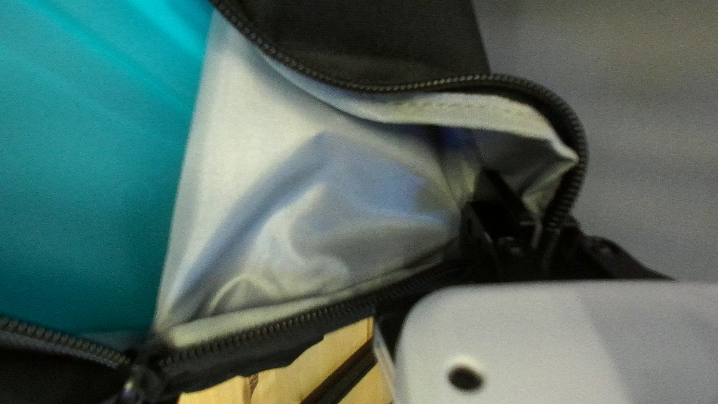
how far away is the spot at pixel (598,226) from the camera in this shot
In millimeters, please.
540
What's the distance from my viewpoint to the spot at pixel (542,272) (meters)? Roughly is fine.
0.11
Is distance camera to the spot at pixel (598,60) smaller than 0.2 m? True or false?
False
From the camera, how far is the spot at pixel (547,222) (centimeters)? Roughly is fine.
12
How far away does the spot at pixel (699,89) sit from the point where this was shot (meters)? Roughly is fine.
0.45
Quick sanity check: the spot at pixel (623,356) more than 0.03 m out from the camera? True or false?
True
